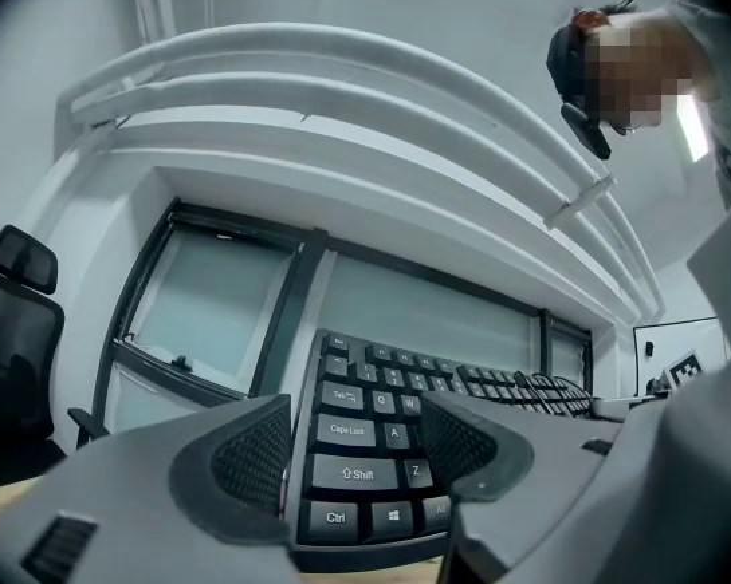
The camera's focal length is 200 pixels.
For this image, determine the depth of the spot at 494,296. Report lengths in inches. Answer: approx. 45.5 inches
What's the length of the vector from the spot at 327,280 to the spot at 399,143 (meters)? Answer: approx. 0.713 meters
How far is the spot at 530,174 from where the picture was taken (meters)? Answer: approx. 0.613 meters
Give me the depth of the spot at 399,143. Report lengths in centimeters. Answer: approx. 74.0 centimeters
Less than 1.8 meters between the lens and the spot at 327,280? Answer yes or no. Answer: yes
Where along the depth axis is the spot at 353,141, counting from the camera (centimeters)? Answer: approx. 70.6 centimeters
